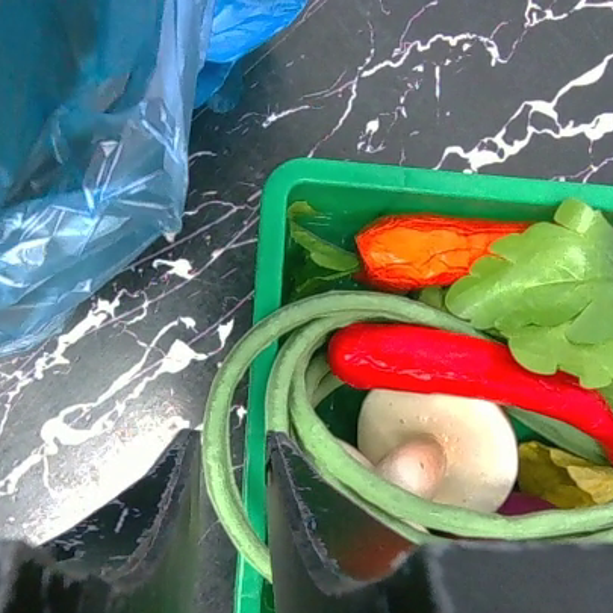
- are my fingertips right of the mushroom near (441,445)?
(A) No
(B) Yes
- (A) No
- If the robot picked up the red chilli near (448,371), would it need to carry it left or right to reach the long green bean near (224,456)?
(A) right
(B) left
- (B) left
